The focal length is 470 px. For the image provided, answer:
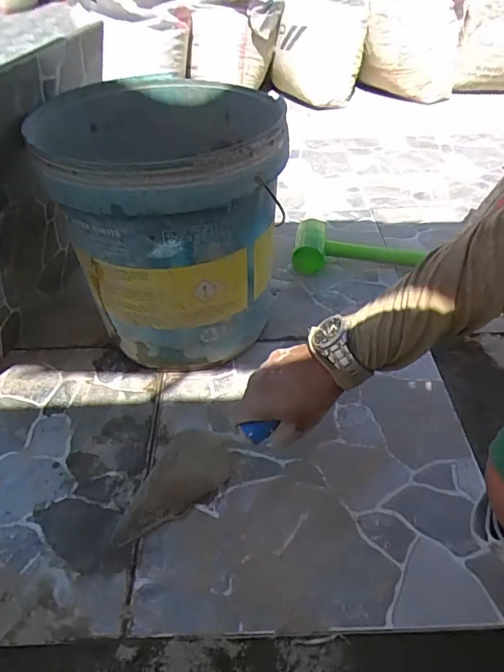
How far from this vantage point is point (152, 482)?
1.721ft

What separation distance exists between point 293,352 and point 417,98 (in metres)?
1.22

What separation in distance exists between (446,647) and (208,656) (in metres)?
0.23

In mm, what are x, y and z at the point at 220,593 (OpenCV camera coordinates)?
(-32, 262, 483)

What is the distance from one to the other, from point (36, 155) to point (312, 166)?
2.544 feet

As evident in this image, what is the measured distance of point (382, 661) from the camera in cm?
44.4

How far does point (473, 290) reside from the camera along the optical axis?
0.39 meters

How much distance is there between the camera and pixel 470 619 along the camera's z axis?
46.2 cm

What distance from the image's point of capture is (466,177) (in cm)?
109.6

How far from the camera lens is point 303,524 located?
53.7 cm

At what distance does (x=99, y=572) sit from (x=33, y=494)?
0.14 meters

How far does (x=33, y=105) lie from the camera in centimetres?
58.2

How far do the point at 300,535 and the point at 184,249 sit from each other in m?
0.35

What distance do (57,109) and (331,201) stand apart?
0.59 meters

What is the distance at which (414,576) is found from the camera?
492 mm

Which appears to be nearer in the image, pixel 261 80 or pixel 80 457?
pixel 80 457

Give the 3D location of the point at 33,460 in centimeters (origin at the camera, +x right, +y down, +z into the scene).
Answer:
(-27.7, 15.8, 60.1)

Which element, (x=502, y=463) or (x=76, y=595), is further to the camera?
(x=76, y=595)

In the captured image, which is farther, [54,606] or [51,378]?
[51,378]

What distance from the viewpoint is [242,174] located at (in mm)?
514

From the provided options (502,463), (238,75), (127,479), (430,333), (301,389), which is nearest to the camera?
(502,463)

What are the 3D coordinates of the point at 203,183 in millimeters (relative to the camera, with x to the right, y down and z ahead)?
(-51, -158, 494)

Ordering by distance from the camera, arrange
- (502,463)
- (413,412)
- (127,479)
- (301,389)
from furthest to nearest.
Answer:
(413,412)
(127,479)
(301,389)
(502,463)
